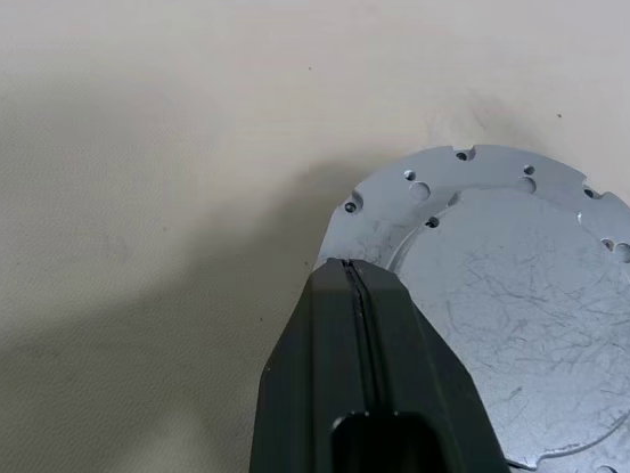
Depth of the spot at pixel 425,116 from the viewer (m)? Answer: About 0.190m.
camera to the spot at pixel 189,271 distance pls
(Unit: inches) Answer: Depth: 4.7in.
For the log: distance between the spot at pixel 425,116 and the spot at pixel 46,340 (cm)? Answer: About 16.0cm.
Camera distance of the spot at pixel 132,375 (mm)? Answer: Somewhere near 103mm.
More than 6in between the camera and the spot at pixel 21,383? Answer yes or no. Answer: No
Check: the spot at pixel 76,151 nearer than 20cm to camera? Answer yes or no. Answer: Yes
